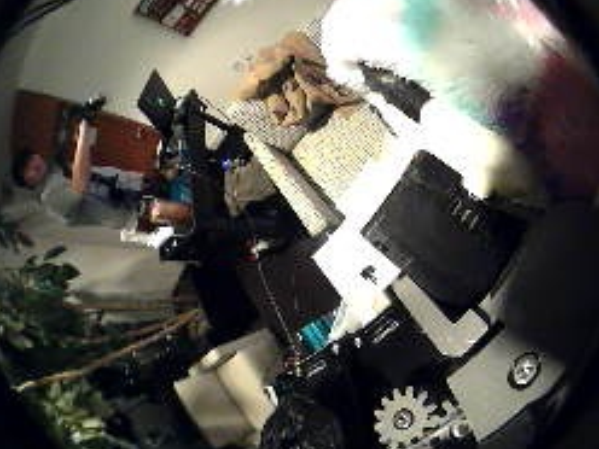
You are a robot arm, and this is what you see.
Please tell me the depth of the surface at (346, 138) as seen from the camera. (Unit: centimetres) A rough figure will do.
Answer:
78 cm.
Would the surface at (163, 269) be farther from the viewpoint than the surface at (312, 63)? (yes/no)
Answer:
Yes.
So how far away from us is the surface at (257, 358) in this picture, in centimetres? A rough figure will do.
Answer:
106 cm.
Along the viewing direction, how far away is the surface at (310, 107), in centimetres? A rough figure will do.
Answer:
70 cm.
What depth would a depth sensor at the camera report for the surface at (322, 165), in centimetres? A rough figure will do.
Answer:
84 cm.
What distance is the surface at (252, 341) from the camera at, in centimetres? A rough figure will do.
Answer:
117 cm.
Roughly how far is the surface at (257, 358) from the surface at (163, 269) in the actual scene, in centimetres? A rough figure will do.
Answer:
161 cm.
